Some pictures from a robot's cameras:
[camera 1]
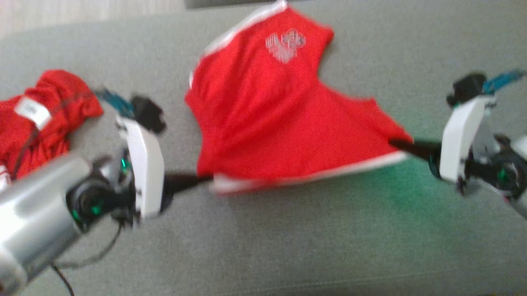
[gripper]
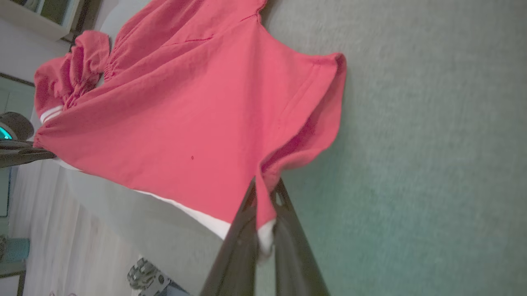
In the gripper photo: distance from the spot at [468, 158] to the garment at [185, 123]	211 millimetres.
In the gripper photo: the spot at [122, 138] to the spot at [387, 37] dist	254 millimetres.
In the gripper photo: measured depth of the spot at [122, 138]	209 millimetres.
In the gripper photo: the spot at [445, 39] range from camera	125 millimetres.
